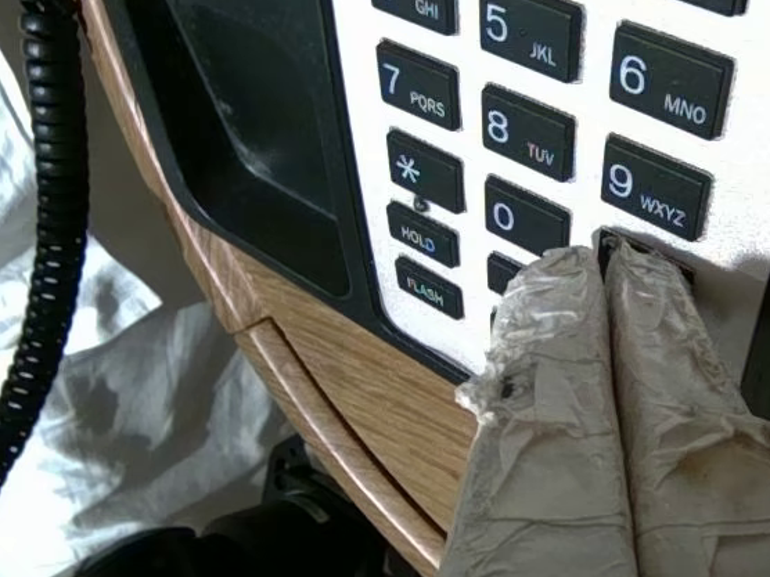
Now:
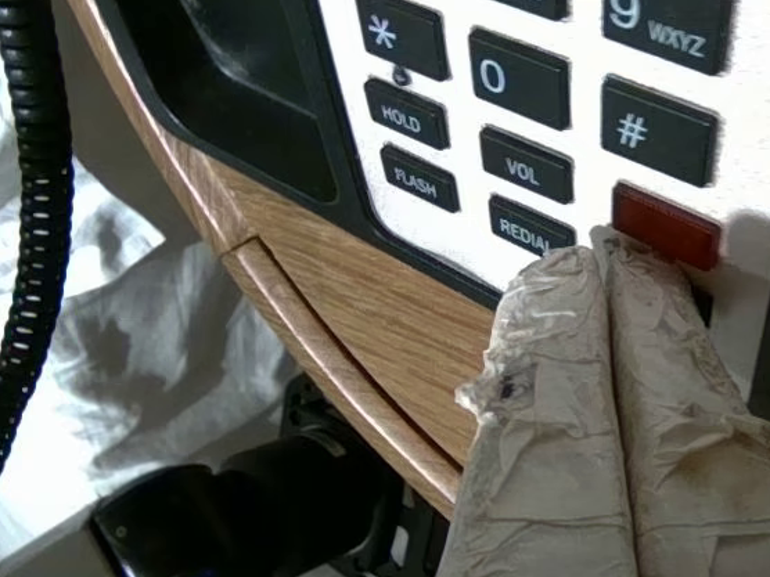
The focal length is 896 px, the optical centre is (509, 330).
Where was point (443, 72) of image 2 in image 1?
[471, 203]
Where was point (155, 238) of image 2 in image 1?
[152, 302]
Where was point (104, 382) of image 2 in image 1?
[89, 440]
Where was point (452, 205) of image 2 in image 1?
[456, 312]
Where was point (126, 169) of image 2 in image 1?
[128, 234]
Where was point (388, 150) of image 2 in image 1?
[414, 261]
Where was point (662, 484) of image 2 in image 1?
on the gripper
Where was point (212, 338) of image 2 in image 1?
[199, 399]
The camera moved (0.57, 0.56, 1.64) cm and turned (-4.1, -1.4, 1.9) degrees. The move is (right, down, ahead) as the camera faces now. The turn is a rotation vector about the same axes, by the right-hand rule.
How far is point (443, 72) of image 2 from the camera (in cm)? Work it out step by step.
Same point in image 1: (471, 203)
Lens distortion: small
Corrected for the turn = (471, 203) rotated by (4.1, 1.4, -1.9) degrees = (487, 138)
Parallax in y = 138 − 72 = 66 px
Pixels from centre = 138 − 330 = -192 px
Depth = (focal length × move down − pixels from centre × move ahead) ÷ parallax = (896 × 0.56 − (-192) × 1.64) ÷ 66 = (501.76 − (-314.88)) ÷ 66 = 816.64 ÷ 66 = 12.4 cm
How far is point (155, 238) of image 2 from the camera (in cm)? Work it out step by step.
Same point in image 1: (152, 302)
Lens distortion: small
Corrected for the turn = (152, 302) rotated by (4.1, 1.4, -1.9) degrees = (174, 250)
Parallax in x = 174 − 155 = 19 px
Pixels from centre = 174 − 509 = -335 px
Depth = (focal length × move right − pixels from centre × move ahead) ÷ parallax = (896 × 0.57 − (-335) × 1.64) ÷ 19 = (510.72 − (-549.4)) ÷ 19 = 1060.12 ÷ 19 = 55.8 cm
